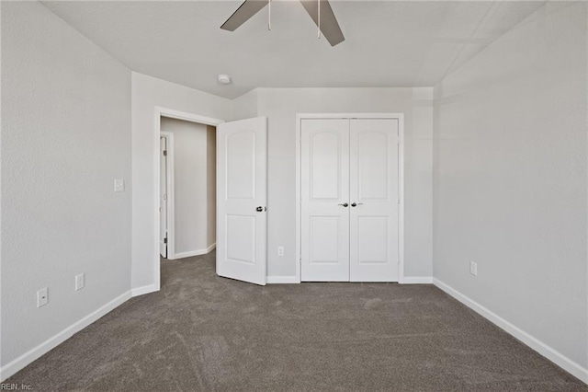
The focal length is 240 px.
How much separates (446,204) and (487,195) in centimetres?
54

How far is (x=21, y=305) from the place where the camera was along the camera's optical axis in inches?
59.7

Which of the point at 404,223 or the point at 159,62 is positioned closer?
the point at 159,62

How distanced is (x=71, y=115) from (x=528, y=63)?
3.50m

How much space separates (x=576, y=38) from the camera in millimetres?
1484

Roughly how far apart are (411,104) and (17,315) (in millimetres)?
3924

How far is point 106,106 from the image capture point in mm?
2186

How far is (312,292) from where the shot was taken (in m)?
2.64

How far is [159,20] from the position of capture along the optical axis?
176 centimetres

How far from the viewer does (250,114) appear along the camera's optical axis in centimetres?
301

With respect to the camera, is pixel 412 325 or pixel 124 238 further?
pixel 124 238

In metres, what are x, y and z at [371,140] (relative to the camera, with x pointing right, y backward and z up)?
(0.95, -2.90, 0.68)

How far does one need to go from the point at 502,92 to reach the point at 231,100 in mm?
2909

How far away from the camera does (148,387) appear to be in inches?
52.7

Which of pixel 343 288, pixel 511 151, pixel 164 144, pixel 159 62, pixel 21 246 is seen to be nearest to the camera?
pixel 21 246

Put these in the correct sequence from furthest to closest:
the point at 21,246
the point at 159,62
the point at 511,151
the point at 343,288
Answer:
the point at 343,288
the point at 159,62
the point at 511,151
the point at 21,246

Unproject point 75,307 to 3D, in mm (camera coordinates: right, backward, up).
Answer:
(-1730, -1881, -885)

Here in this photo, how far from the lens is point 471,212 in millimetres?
2291

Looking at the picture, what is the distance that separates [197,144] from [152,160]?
1.55 m

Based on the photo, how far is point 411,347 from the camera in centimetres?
169

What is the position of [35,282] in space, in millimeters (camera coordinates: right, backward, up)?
(-1739, -1596, -578)

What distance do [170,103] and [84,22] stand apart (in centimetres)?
98
